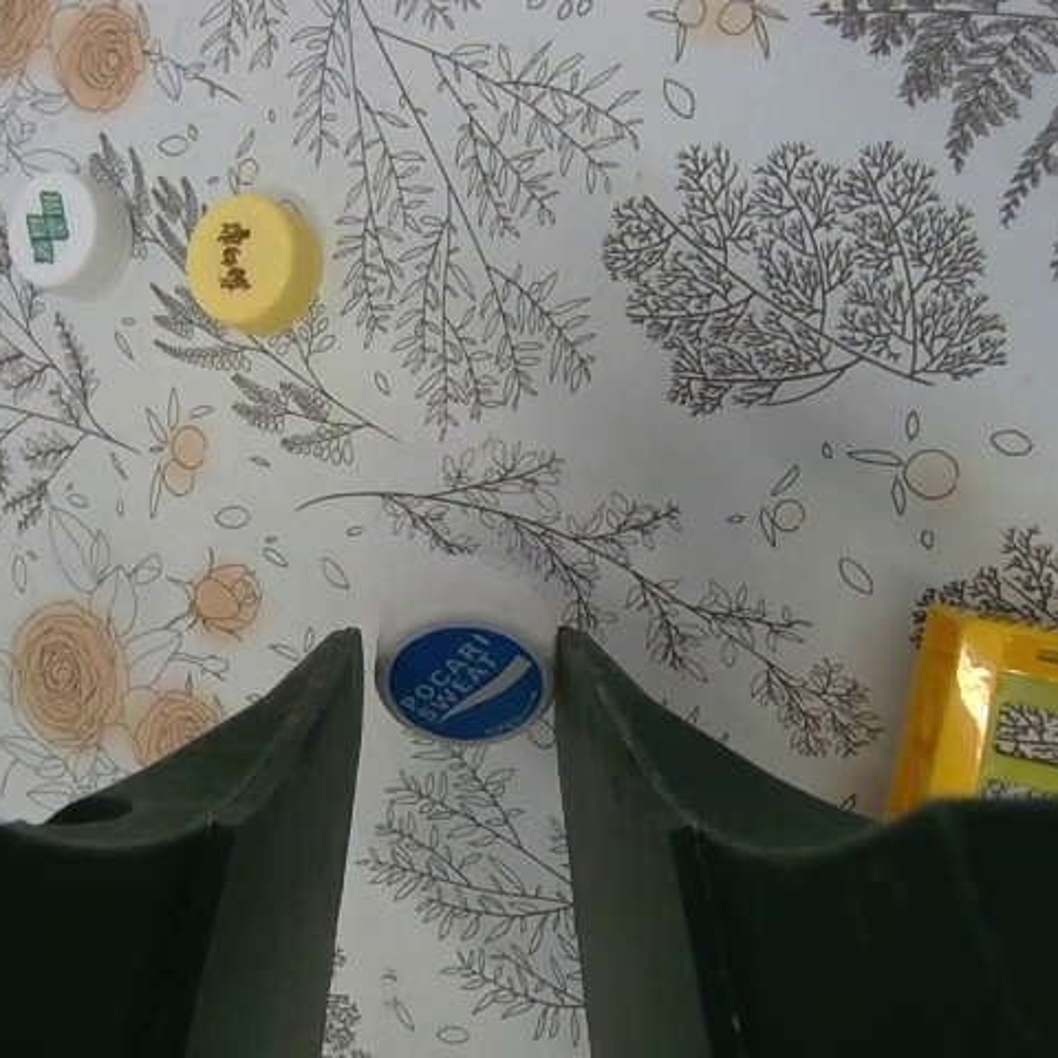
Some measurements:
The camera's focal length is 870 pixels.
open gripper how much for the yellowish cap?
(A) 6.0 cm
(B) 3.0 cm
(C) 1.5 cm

B

